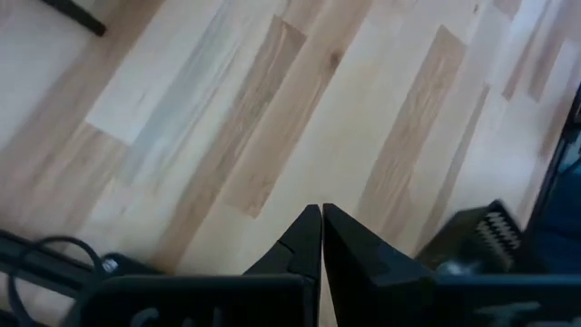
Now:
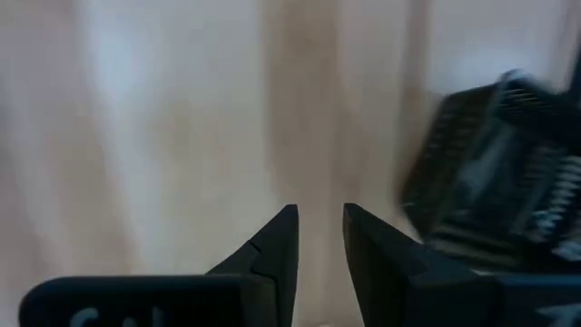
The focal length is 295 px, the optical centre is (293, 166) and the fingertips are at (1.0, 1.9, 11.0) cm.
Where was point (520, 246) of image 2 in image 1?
out of view
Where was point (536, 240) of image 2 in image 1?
out of view
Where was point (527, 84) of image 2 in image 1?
[504, 210]
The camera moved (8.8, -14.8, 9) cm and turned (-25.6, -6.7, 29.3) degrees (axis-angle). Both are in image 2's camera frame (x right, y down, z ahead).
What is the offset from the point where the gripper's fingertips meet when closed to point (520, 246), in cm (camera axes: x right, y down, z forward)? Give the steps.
In image 1: out of view, so can't triangulate
Estimated depth ~ 26.1 cm
Right of the camera ~ 20.4 cm
Down from the camera ~ 7.2 cm
Offset = (right, down, depth) - fingertips = (20.4, 7.2, 26.1) - (1.0, 1.9, 11.0) = (19.4, 5.3, 15.1) cm
Between the fingers? no
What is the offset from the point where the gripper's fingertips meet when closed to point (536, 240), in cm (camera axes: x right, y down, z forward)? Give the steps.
In image 1: out of view, so can't triangulate
Estimated depth ~ 25.5 cm
Right of the camera ~ 21.4 cm
Down from the camera ~ 6.5 cm
Offset = (right, down, depth) - fingertips = (21.4, 6.5, 25.5) - (1.0, 1.9, 11.0) = (20.4, 4.6, 14.5) cm
Between the fingers? no
